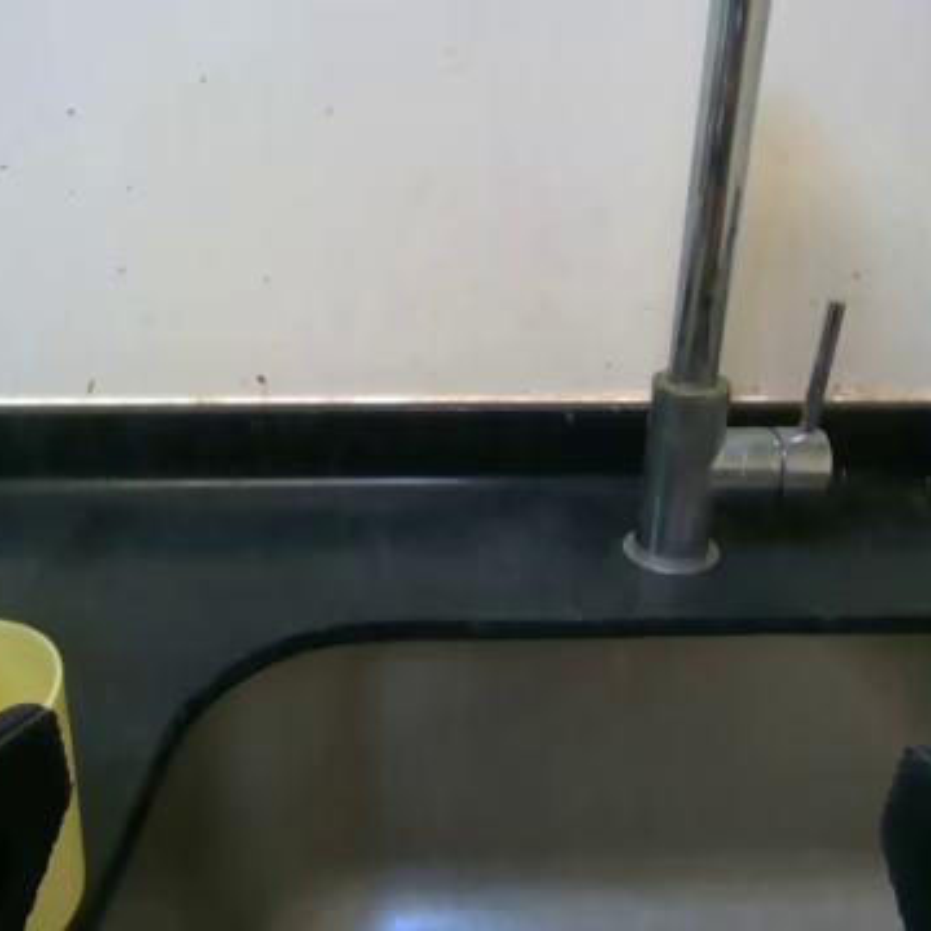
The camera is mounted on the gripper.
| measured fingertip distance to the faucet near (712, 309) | 32.2 cm |
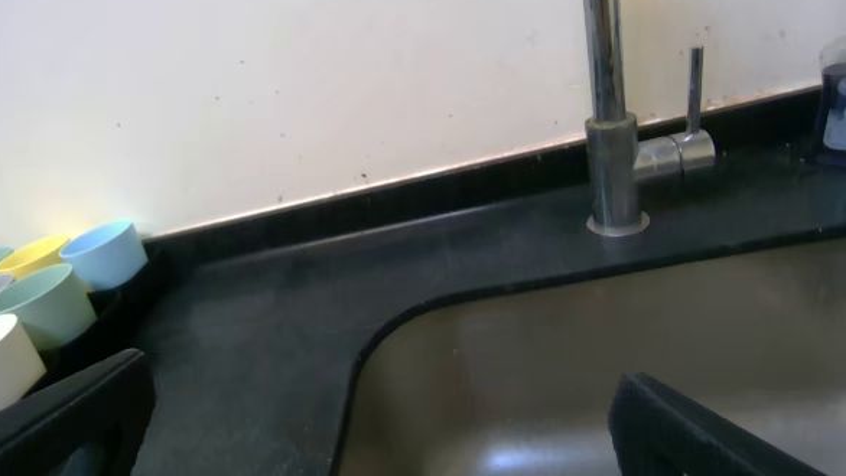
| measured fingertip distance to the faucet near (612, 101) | 33.5 cm |
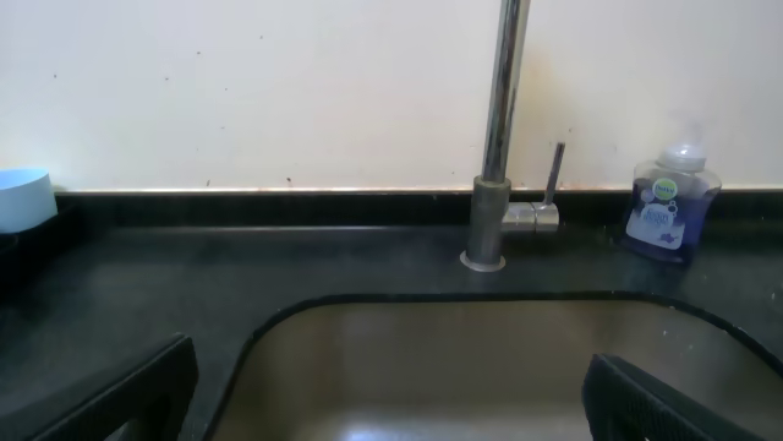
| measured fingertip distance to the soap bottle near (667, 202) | 44.9 cm |
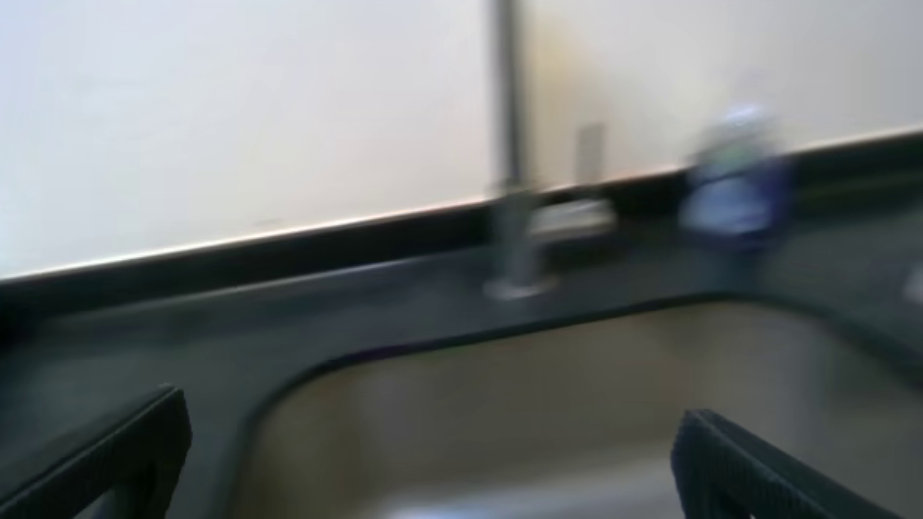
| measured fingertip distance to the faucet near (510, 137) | 31.8 cm |
